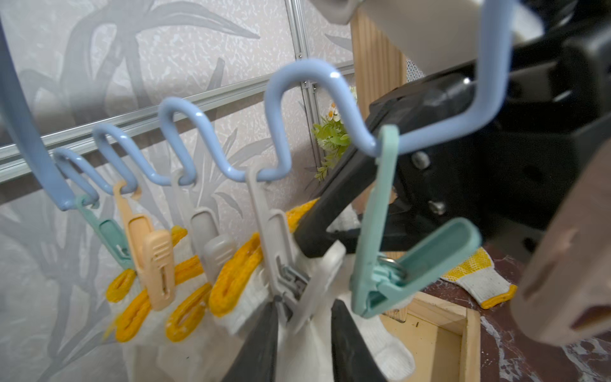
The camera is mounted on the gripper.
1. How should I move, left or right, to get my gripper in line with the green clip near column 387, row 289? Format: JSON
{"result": "right"}
